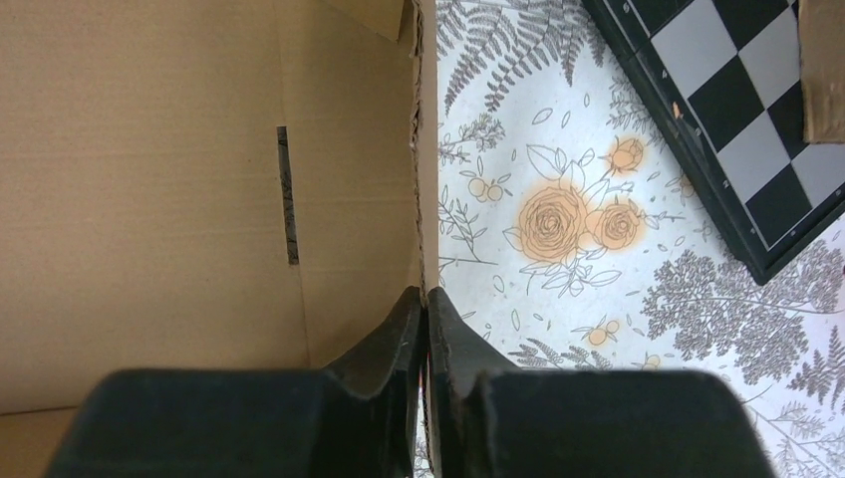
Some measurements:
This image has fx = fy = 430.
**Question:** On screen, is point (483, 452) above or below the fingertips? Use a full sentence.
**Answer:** Point (483, 452) appears below the fingertips in the photo.

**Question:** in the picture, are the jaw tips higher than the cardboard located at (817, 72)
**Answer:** No.

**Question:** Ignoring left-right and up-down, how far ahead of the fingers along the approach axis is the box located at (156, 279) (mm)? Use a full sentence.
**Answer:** The along-axis distance from the fingertips to the box located at (156, 279) works out to 27 mm.

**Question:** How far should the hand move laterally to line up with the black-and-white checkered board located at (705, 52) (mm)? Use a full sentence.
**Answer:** Relative to the jaws, the side-to-side position of the black-and-white checkered board located at (705, 52) is 138 mm to the right.

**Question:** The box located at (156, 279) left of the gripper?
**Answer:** Yes

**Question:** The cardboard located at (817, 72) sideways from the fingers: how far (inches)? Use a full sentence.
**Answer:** The TCP must translate sideways to align with the cardboard located at (817, 72), by 7.7 in to the right.

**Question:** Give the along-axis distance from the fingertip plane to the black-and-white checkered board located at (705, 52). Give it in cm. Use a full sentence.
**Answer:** Depth-wise, along the approach, the black-and-white checkered board located at (705, 52) lies in front of the fingers by 12.6 cm.

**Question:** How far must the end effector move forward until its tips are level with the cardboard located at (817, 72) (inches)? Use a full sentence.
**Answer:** The along-axis distance from the fingertips to the cardboard located at (817, 72) works out to 4.8 in.

